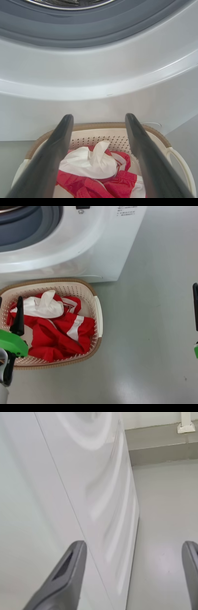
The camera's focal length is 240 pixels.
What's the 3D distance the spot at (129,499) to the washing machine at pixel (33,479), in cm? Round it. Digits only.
40

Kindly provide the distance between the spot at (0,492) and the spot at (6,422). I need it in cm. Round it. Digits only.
7

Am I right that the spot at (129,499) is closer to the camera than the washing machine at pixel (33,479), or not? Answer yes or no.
No.

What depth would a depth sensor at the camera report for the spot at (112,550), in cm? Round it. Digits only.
43

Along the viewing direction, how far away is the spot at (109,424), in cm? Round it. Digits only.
46

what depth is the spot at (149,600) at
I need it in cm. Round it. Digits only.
51

